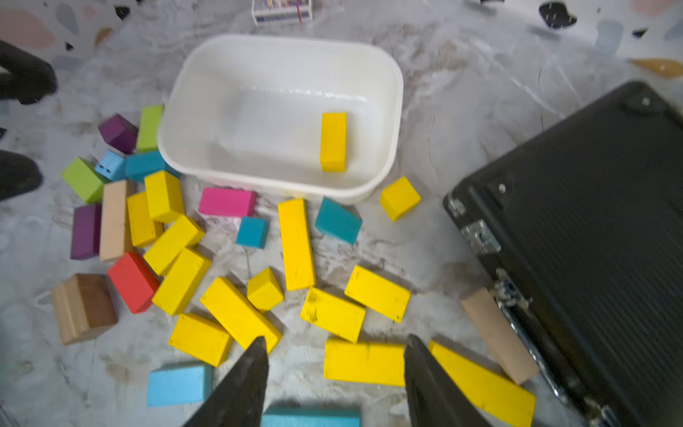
From the point of view of a person staring straight into this camera, is the short yellow block @ x=200, y=338 toward their right or left?
=> right
Nudging the short yellow block @ x=200, y=338 so it sits further from the image's vertical centre line means moving it which way, right or left?
=> left
